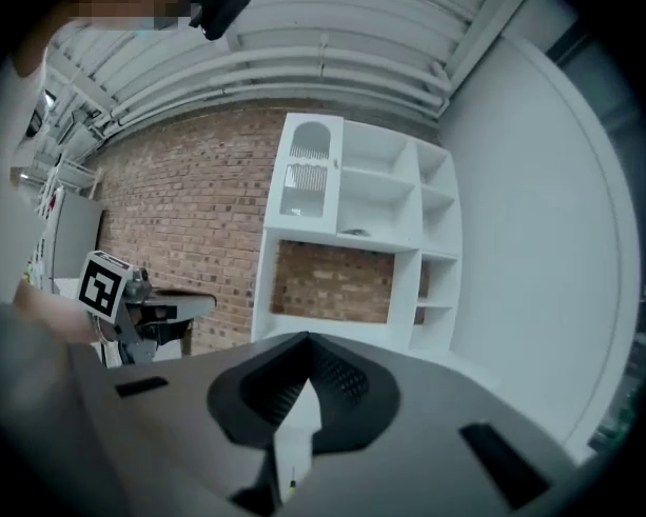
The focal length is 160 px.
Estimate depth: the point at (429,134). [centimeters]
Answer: The point at (429,134) lies at roughly 107.1 cm from the camera.
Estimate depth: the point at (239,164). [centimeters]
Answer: The point at (239,164) lies at roughly 93.4 cm from the camera.
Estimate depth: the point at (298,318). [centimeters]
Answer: The point at (298,318) lies at roughly 84.1 cm from the camera.
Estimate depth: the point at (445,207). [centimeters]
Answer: The point at (445,207) lies at roughly 79.1 cm from the camera.
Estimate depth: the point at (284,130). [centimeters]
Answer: The point at (284,130) lies at roughly 65.0 cm from the camera.
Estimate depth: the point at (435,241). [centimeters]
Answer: The point at (435,241) lies at roughly 84.7 cm from the camera.
